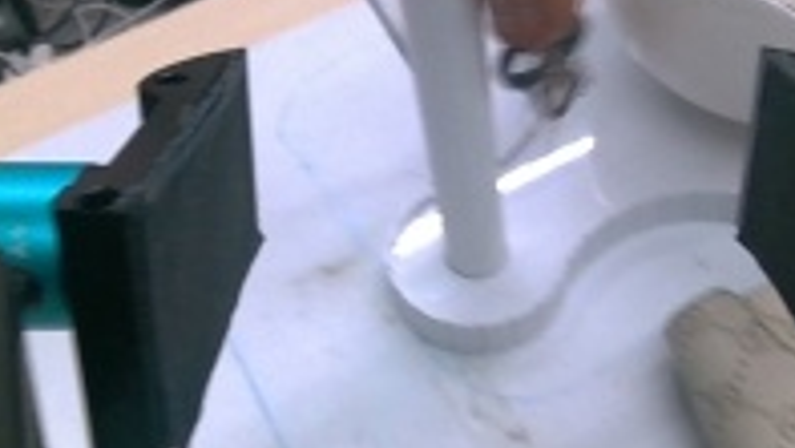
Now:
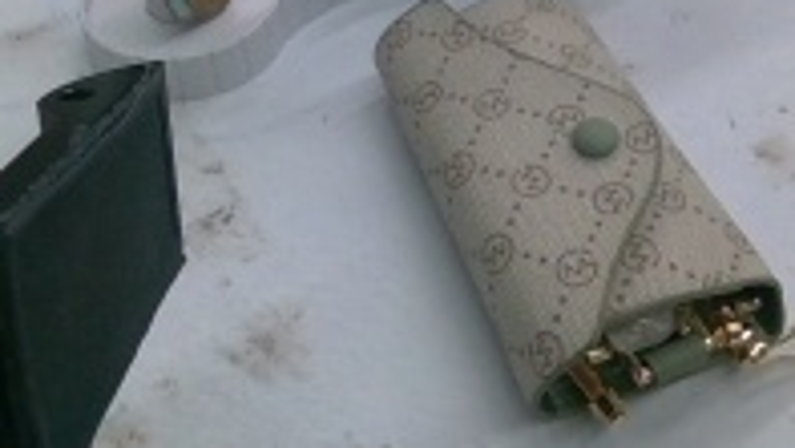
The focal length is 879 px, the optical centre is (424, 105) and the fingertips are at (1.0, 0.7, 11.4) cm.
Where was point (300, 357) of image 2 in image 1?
out of view
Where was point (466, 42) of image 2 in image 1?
[763, 347]
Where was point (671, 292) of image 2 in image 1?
out of view
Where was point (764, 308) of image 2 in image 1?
out of view
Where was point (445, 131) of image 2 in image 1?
[749, 446]
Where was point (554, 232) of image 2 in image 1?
out of view
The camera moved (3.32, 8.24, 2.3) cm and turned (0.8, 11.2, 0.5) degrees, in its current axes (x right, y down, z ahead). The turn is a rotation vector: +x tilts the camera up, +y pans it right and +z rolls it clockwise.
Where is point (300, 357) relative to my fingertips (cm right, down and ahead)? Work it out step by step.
Match in image 1: out of view, so can't triangulate
Estimated depth: about 19.1 cm
Right of the camera = (x - centre x) * depth / focal length = (300 - 424) * 19.1 / 879 = -2.7 cm
Down from the camera = (y - centre y) * depth / focal length = (357 - 105) * 19.1 / 879 = 5.5 cm
Offset = (right, down, depth) - fingertips = (-2.7, 5.5, 19.1) - (1.0, 0.7, 11.4) = (-3.7, 4.8, 7.7) cm
Is that point where the fingertips would close? no
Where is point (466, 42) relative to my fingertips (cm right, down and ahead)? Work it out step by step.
Match in image 1: (763, 347)
Lens distortion: small
Corrected for the turn = (763, 347) rotated by (-0.8, -11.2, -0.5) degrees = (580, 345)
Shift in y = 345 - 42 = 303 px
Pixels from centre = 345 - 105 = 240 px
Depth = (focal length * move down - pixels from centre * move ahead) / shift = (879 * 8.24 - 240 * 2.3) / 303 = (7242.96 - 552) / 303 = 6690.96 / 303 = 22.1 cm
Right of the camera = (x - centre x) * depth / focal length = (466 - 424) * 22.1 / 879 = 1.1 cm
Down from the camera = (y - centre y) * depth / focal length = (42 - 105) * 22.1 / 879 = -1.6 cm
Offset = (right, down, depth) - fingertips = (1.1, -1.6, 22.1) - (1.0, 0.7, 11.4) = (0.1, -2.3, 10.7) cm
Is that point where the fingertips would close? no
